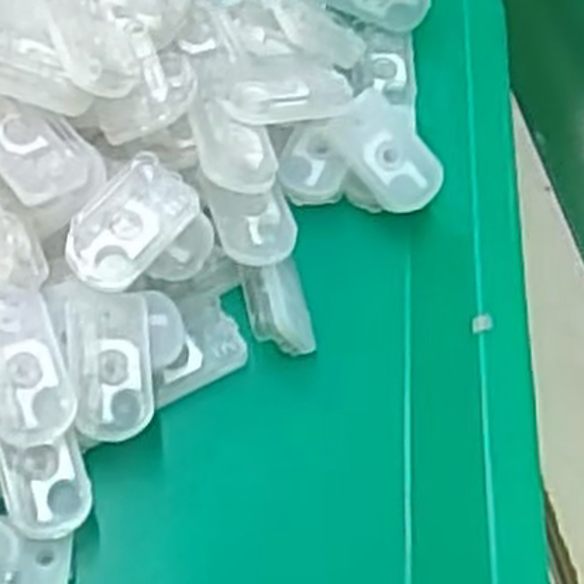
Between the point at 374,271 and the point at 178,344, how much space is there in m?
0.068

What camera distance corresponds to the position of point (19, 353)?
25.6 centimetres

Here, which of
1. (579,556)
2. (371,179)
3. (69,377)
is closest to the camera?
(69,377)

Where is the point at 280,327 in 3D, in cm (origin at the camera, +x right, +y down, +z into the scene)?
(-0.4, 1.0, 29.3)

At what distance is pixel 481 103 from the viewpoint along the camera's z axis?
33.3cm

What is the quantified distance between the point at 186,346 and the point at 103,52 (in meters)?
0.082

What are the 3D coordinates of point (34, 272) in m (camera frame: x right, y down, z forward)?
(-0.066, -0.005, 0.267)

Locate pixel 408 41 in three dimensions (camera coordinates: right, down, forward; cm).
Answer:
(3.9, -8.6, 37.0)

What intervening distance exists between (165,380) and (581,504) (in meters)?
0.113

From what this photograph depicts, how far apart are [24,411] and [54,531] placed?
0.099 feet

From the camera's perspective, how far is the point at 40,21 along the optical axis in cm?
27.8

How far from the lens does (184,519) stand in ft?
0.920

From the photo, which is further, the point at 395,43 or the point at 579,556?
the point at 395,43

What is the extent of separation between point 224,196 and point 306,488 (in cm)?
8.1

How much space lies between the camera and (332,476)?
0.295 metres

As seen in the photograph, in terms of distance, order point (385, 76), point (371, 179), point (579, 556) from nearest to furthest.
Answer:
point (579, 556), point (371, 179), point (385, 76)

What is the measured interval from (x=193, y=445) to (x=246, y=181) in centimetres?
7.3

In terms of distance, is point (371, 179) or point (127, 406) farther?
point (371, 179)

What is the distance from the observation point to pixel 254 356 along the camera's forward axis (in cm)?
30.2

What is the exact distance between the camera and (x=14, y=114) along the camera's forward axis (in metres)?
0.272

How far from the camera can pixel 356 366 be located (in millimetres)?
306

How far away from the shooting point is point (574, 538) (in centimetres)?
29.1

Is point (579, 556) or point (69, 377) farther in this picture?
point (579, 556)
